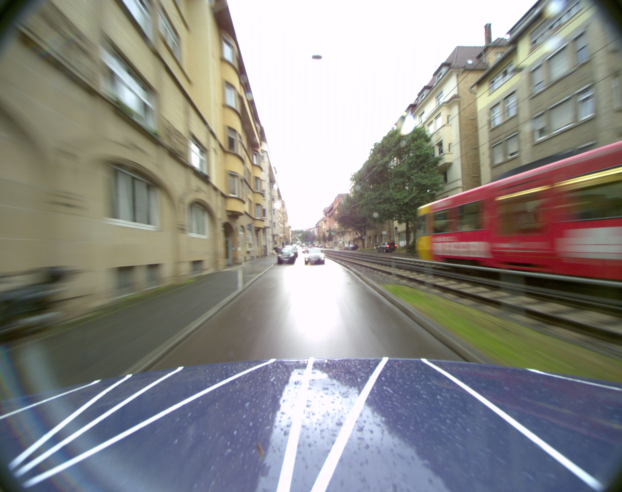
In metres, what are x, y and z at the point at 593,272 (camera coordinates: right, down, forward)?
(6.50, 0.54, 5.05)

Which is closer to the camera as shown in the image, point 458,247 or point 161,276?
point 161,276

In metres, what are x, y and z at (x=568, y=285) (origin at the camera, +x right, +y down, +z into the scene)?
(8.42, 1.22, 7.18)

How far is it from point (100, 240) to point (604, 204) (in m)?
11.7

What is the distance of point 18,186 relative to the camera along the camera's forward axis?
3825 mm

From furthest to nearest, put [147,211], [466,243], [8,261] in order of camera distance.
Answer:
1. [466,243]
2. [147,211]
3. [8,261]

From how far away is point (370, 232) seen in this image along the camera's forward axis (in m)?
53.7

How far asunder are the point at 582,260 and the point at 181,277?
12.2 m

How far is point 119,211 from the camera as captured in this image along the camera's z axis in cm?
762

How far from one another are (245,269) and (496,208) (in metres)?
14.5

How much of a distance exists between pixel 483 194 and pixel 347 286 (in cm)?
594

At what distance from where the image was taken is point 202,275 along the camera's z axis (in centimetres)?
1104

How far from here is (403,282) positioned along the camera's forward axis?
8.91 metres

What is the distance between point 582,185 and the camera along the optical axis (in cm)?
518

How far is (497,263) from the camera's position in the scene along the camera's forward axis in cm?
746

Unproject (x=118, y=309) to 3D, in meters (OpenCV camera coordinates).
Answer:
(-4.97, 1.57, 5.61)

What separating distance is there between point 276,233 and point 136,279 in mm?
38591

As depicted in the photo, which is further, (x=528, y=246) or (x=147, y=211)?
(x=147, y=211)

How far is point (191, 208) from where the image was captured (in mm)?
11245

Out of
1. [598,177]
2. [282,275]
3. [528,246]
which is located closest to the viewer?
[598,177]

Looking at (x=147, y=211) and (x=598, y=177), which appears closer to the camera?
(x=598, y=177)

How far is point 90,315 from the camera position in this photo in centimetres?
504

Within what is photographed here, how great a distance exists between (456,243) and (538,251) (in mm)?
3208
